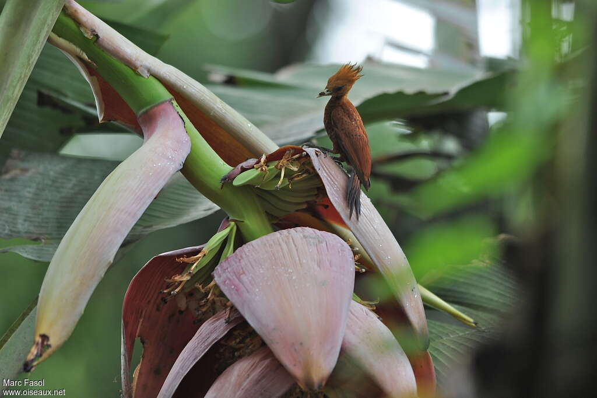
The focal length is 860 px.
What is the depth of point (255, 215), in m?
1.159
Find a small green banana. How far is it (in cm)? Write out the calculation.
Position in the image: (256, 175)
Edges: (232, 182), (278, 170)
Span in the image = √((278 - 232)² + (182 - 170)²) = 48 px
Actual span ≈ 6.4 cm
Depth = focal length × actual span / span in the image = 860 × 6.4 / 48 = 114.7 cm
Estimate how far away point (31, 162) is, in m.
1.582
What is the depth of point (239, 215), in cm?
115.3
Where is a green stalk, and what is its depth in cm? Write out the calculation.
Position in the image: (201, 151)
Edges: (61, 13), (267, 231)
Span in the image = √((267 - 61)² + (231 - 13)²) = 300 px
Actual span ≈ 40.7 cm
Depth = focal length × actual span / span in the image = 860 × 40.7 / 300 = 116.7 cm
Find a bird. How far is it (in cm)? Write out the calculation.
Position in the image: (348, 132)
Edges: (339, 69), (357, 219)
Span in the image = √((357 - 339)² + (219 - 69)²) = 151 px
Actual span ≈ 20.7 cm
Depth = focal length × actual span / span in the image = 860 × 20.7 / 151 = 117.9 cm
